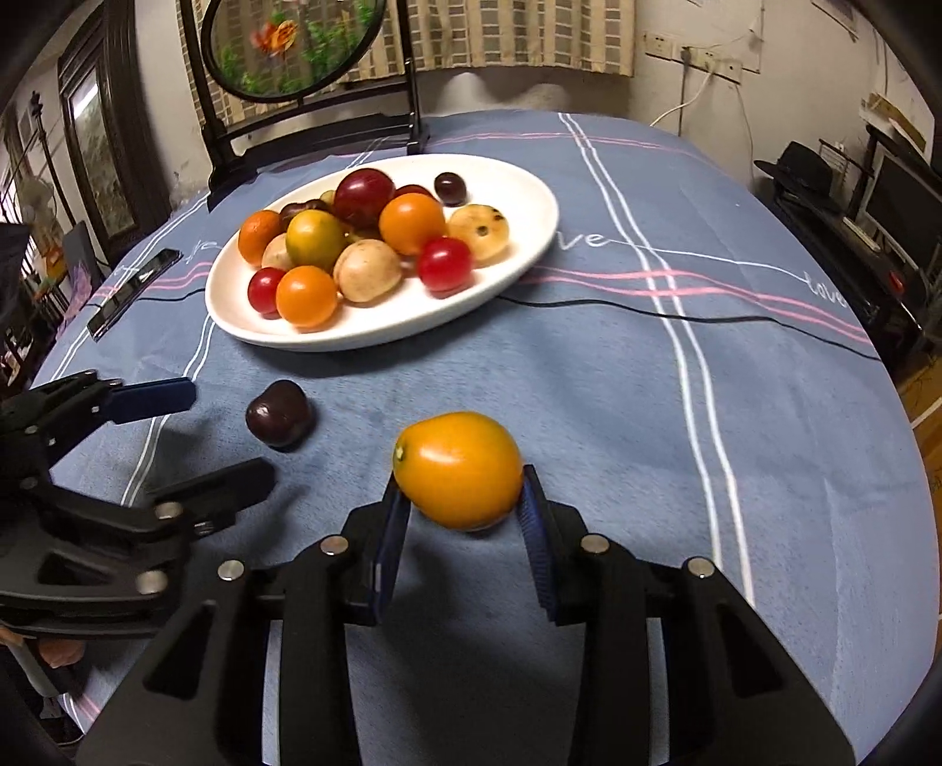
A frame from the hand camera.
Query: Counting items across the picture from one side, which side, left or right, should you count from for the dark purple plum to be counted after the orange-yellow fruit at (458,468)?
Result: right
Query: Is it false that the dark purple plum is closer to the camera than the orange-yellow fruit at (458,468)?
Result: yes
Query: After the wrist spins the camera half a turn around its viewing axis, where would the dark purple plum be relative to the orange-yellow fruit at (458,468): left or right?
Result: right
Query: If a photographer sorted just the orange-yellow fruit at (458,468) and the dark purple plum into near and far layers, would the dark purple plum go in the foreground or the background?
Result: the background
